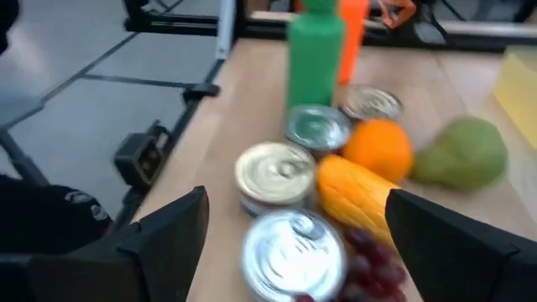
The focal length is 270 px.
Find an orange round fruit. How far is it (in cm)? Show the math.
Pixel: (377, 148)
Opposite edges: (353, 131), (412, 162)
Size in the image = sqrt((412 - 353)^2 + (162 - 131)^2) = 67 px
Actual size: about 6.9 cm
Distance from the camera = focal length * actual size / size in the image = 270 * 6.9 / 67 = 27.8 cm
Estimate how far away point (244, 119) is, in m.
0.408
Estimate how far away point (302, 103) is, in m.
0.386
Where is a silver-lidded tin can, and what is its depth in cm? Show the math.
Pixel: (294, 250)
Opposite edges: (242, 255), (344, 255)
Size in the image = 344 - 242 = 102 px
Actual size: about 8.5 cm
Distance from the camera = focal length * actual size / size in the image = 270 * 8.5 / 102 = 22.5 cm
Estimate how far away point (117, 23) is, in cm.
295.2
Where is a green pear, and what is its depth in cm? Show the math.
Pixel: (461, 163)
Opposite edges: (455, 188), (470, 115)
Size in the image = sqrt((470 - 455)^2 + (188 - 115)^2) = 75 px
Actual size: about 8.1 cm
Distance from the camera = focal length * actual size / size in the image = 270 * 8.1 / 75 = 29.2 cm
